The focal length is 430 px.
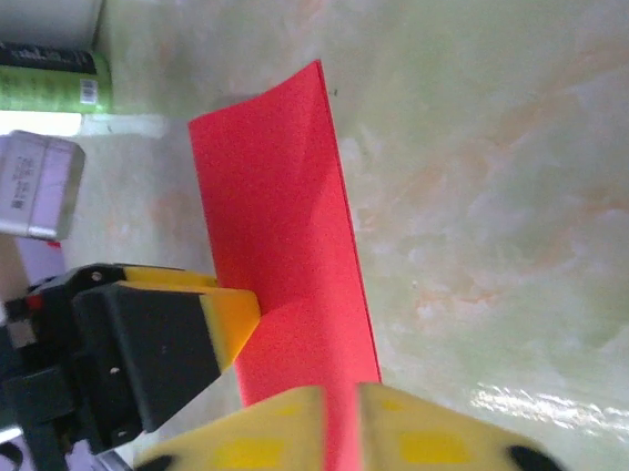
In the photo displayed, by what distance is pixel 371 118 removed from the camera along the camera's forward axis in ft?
0.513

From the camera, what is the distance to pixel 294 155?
0.634 ft

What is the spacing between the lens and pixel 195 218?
28.0cm

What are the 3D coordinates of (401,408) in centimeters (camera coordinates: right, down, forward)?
(1.6, 3.1, 7.7)

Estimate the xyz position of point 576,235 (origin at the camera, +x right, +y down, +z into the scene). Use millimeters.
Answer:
(68, 0, 109)

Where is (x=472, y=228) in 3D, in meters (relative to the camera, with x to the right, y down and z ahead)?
(0.049, -0.002, 0.132)

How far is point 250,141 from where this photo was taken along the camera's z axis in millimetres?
218

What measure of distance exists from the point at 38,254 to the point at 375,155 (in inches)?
26.35

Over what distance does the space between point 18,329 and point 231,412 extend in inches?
6.18

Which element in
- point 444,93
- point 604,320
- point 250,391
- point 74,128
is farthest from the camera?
point 74,128

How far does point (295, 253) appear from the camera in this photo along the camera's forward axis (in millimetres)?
203

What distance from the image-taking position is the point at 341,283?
0.182 metres

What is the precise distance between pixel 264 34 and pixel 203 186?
10.1cm

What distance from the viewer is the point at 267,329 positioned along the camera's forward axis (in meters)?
0.233

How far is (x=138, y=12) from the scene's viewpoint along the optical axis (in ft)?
0.986

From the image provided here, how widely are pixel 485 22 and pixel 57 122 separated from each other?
0.437 metres

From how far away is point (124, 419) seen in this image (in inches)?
6.93

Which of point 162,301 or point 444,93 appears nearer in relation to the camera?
point 444,93

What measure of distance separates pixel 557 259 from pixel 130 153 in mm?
329

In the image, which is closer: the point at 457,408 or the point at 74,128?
the point at 457,408

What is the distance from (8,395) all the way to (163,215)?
182 millimetres

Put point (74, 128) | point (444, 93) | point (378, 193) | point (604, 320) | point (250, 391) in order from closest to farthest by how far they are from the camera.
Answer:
1. point (604, 320)
2. point (444, 93)
3. point (378, 193)
4. point (250, 391)
5. point (74, 128)

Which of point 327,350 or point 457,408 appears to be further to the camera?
point 327,350
